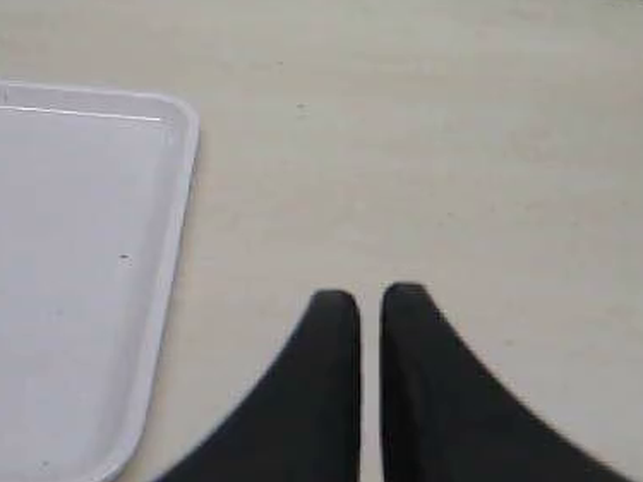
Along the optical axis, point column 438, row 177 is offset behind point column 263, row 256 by 3 inches.
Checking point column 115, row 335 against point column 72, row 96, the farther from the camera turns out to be point column 72, row 96.
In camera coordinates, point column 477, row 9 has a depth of 27 inches.
